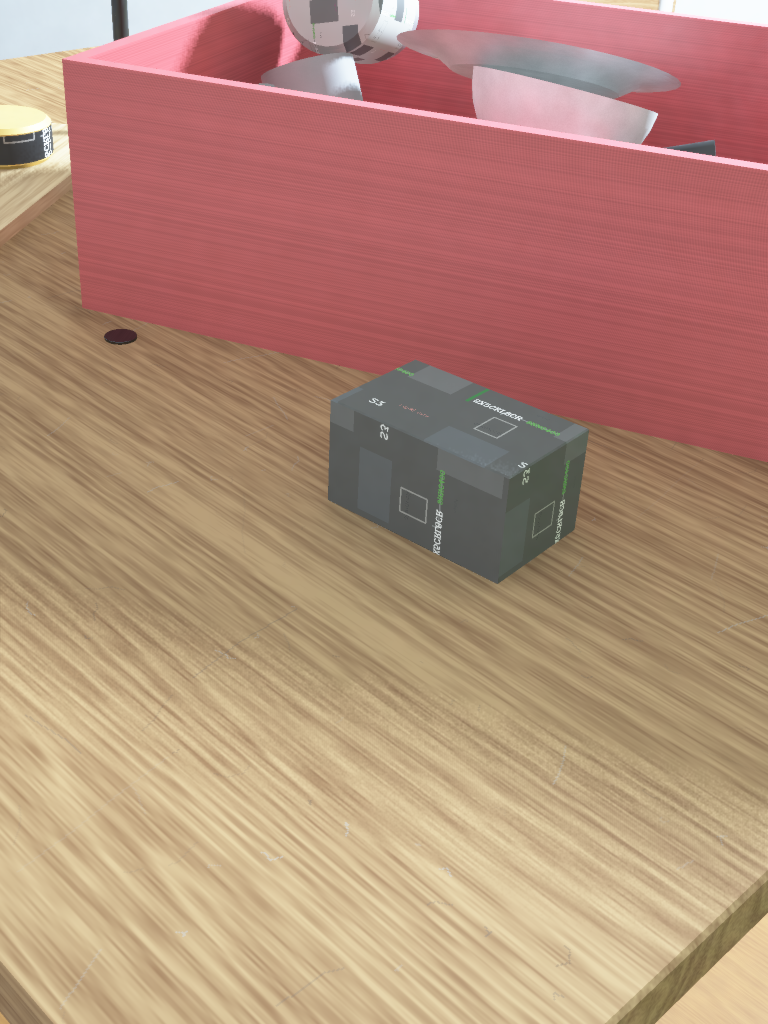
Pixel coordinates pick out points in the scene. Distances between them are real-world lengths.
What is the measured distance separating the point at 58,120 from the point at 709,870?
1.068 meters

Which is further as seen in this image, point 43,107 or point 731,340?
point 43,107

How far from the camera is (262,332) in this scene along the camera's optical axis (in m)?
0.866

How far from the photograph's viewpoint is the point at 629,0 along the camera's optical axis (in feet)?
8.788

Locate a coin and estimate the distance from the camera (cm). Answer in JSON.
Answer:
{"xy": [120, 336], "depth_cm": 87.3}

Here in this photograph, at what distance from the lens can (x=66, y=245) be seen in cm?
101.6

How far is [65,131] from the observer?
4.044 ft

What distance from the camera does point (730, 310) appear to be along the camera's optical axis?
0.736 m

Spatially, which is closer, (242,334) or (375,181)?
(375,181)

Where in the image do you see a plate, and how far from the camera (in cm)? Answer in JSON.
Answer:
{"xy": [539, 61], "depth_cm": 89.6}

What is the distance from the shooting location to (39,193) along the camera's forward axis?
1079 mm

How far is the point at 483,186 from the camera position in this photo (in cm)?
75.7

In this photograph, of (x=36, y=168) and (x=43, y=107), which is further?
(x=43, y=107)

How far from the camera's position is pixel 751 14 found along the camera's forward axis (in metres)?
3.083

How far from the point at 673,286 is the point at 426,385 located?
0.162 metres

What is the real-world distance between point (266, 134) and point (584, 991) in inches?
21.51

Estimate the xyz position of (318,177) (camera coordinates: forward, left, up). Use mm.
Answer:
(796, 40, 205)

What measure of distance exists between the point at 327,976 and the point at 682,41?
847 millimetres

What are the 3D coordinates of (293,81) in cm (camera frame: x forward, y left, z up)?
(97.5, 6.8, 32.3)
